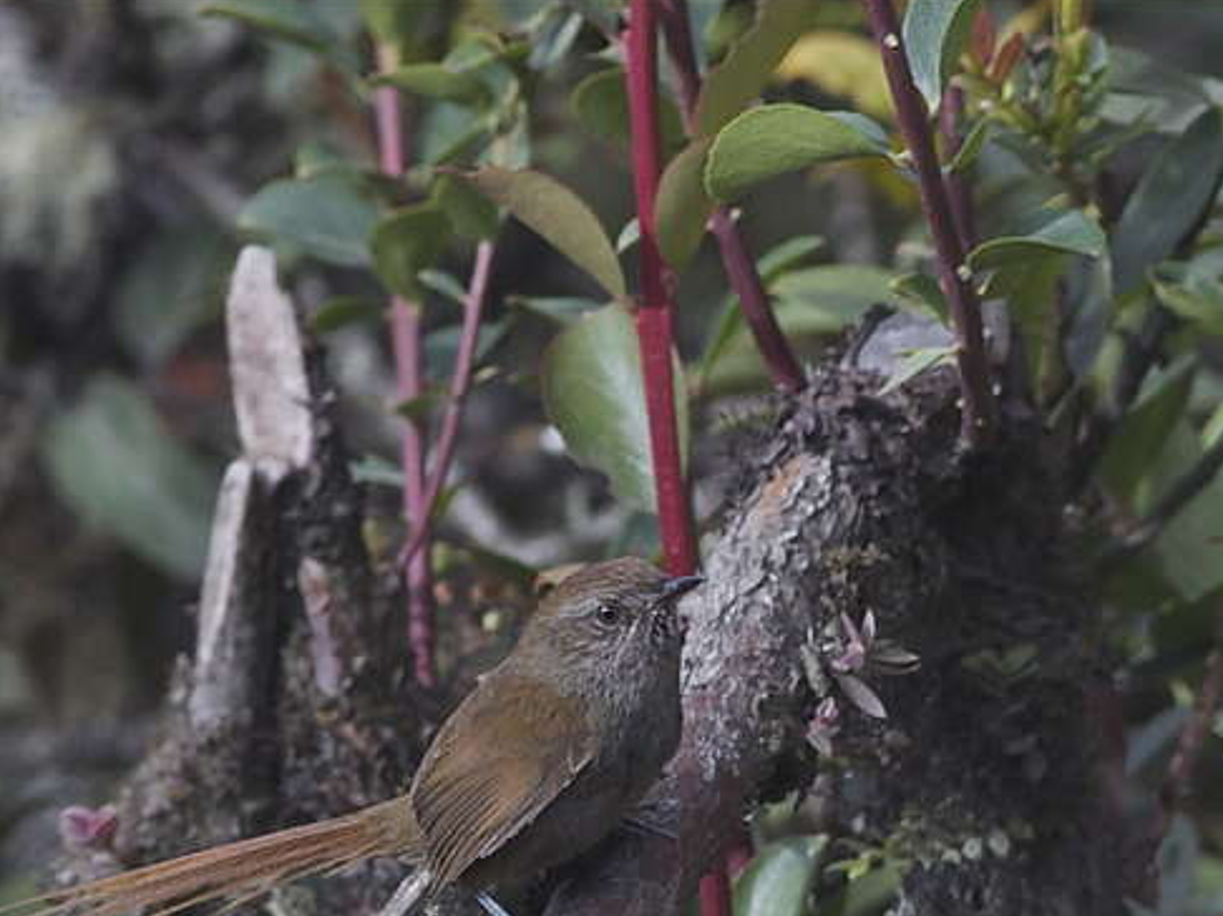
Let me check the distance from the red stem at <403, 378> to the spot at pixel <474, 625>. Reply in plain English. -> Best guess: 6.4 centimetres.
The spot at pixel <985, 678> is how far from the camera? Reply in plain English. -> 84.2 centimetres or so.
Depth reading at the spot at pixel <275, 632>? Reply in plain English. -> The spot at pixel <275, 632> sits about 89.3 centimetres away.
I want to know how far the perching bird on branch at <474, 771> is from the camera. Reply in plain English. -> Estimated at 80.3 centimetres.
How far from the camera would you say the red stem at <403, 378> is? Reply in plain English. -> About 93.0 centimetres.
